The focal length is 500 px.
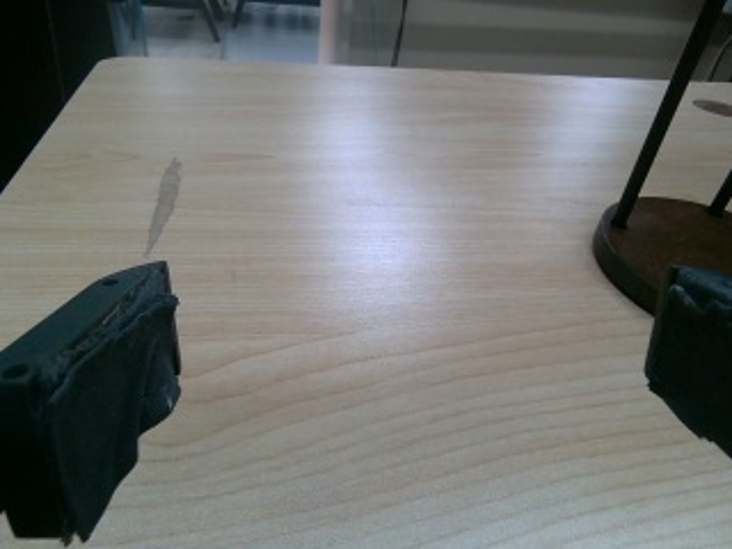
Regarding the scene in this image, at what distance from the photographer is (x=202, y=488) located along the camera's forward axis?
0.129m

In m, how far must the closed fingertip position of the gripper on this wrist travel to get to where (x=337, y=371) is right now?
0.060

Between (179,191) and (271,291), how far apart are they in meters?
0.092

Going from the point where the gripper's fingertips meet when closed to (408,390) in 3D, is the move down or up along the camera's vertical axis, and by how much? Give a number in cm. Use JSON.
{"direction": "down", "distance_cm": 3.0}

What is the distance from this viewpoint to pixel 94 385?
0.065m

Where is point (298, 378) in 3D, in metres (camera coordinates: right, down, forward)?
(-0.022, 0.034, 0.161)

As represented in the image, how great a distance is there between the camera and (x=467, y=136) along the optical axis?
1.128 ft

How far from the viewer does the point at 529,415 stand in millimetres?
158

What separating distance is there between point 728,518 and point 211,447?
145mm

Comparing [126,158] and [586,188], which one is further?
[586,188]

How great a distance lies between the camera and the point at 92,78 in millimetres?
366

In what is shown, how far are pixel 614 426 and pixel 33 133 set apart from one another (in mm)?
1361

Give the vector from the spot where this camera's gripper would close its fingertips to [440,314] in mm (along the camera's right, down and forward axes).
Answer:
(20, 8, 80)

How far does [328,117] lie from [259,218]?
142mm

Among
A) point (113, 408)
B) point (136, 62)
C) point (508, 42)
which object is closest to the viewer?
point (113, 408)

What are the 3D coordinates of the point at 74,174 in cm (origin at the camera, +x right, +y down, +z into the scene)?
(-14.8, -5.1, 25.0)

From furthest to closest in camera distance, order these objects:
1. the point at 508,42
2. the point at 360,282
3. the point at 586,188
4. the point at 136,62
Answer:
the point at 508,42 > the point at 136,62 > the point at 586,188 > the point at 360,282

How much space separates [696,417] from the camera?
0.082 metres

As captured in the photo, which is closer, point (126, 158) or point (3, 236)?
point (3, 236)

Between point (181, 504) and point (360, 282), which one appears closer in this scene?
point (181, 504)

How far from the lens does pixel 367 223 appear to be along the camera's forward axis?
0.789 ft

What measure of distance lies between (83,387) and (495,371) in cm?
13.7

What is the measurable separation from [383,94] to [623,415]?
1.021ft

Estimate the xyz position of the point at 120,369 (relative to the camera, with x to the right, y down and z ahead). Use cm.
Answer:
(-3.5, 1.4, 7.0)

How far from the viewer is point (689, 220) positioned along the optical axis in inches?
9.84

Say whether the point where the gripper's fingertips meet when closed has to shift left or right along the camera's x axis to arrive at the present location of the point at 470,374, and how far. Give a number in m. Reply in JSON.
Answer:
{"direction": "right", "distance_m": 0.027}

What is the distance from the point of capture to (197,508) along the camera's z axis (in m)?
0.124
